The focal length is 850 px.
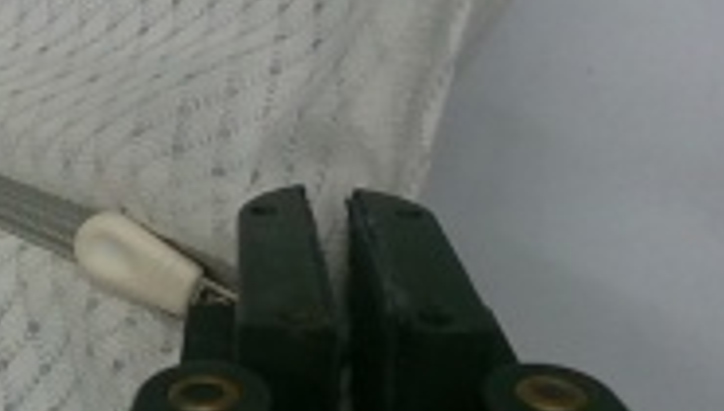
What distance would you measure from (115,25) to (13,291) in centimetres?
5.5

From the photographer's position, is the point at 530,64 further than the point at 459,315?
Yes

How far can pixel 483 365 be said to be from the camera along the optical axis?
0.248 ft

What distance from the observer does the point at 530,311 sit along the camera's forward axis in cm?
15.4

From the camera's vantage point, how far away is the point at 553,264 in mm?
156

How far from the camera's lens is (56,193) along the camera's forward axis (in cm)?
13.9

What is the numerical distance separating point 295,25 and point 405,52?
0.099 ft

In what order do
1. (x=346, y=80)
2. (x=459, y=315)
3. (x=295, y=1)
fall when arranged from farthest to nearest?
(x=295, y=1), (x=346, y=80), (x=459, y=315)

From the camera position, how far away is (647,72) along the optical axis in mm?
169

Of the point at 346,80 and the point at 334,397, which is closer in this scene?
the point at 334,397

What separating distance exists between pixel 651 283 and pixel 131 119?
0.312 ft

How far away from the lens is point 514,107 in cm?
16.5

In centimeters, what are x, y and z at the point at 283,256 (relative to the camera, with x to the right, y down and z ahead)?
(-0.8, 0.5, 8.6)

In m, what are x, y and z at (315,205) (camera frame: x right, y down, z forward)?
(-0.006, 0.000, 0.110)

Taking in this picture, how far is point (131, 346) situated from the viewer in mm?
128

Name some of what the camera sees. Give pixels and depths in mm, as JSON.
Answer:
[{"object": "pale zip end stop", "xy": [131, 260], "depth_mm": 119}]

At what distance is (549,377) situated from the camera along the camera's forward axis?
7.5cm
